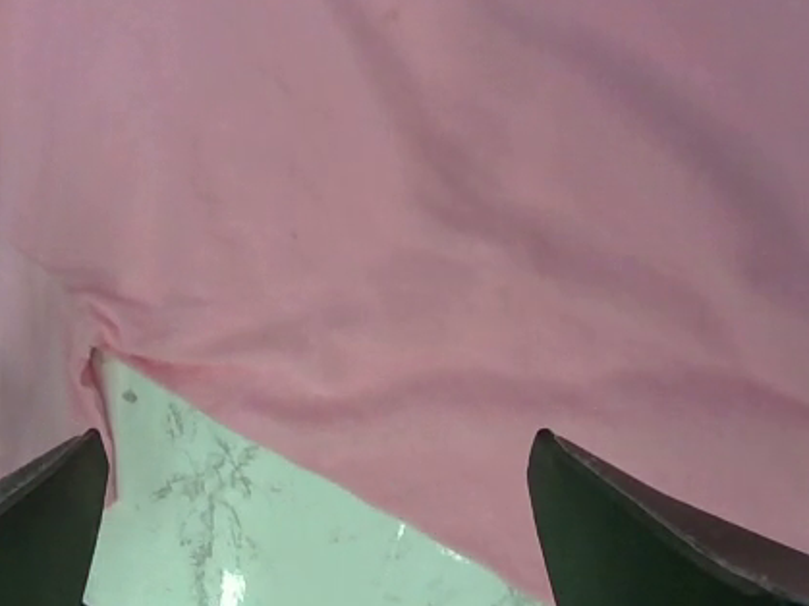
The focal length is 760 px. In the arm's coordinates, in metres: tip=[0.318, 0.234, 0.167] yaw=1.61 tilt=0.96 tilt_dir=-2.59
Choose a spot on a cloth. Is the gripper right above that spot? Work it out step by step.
Cloth: at (425, 174)
Going straight down, the gripper lands at: (556, 380)
Error right in the image ≈ -0.052 m
Error up in the image ≈ 0.078 m
Image right, in the arm's axes = (cos(yaw), sin(yaw)) = (cos(1.61), sin(1.61)) = (-0.039, 0.999)
Image up, in the arm's axes = (-sin(yaw), cos(yaw)) = (-0.999, -0.039)
Move = error right × image right + error up × image up = -0.052 × (-0.039, 0.999) + 0.078 × (-0.999, -0.039) = (-0.076, -0.055) m
Goal = tip + move = (0.318, 0.234) + (-0.076, -0.055) = (0.242, 0.179) m
Length of the move = √((-0.076)² + (-0.055)²) = 0.094 m
Lined up (within 0.02 m)? 0.094 ≥ 0.02, so no
